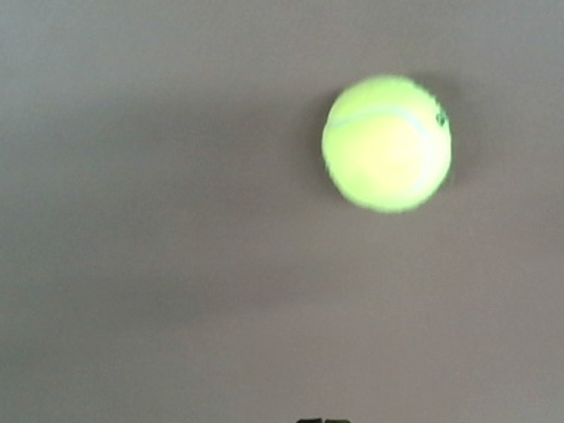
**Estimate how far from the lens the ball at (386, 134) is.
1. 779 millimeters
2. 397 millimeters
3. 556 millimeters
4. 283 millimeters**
4. 283 millimeters

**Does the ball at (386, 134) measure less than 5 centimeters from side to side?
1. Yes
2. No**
2. No

